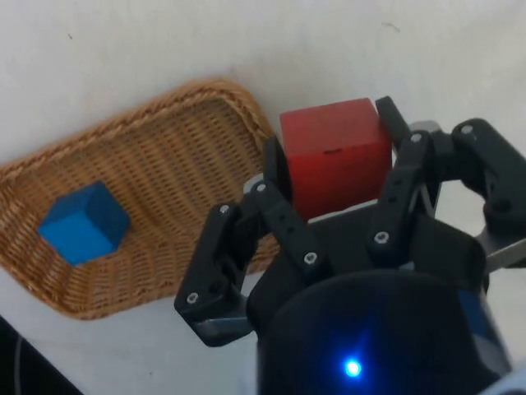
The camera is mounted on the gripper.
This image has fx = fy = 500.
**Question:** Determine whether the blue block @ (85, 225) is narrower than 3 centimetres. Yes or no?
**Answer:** no

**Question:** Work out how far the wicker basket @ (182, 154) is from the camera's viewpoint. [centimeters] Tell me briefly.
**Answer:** Roughly 44.9 centimetres from the viewpoint.

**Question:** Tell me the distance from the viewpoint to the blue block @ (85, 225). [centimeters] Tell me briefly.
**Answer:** Close to 43.1 centimetres.

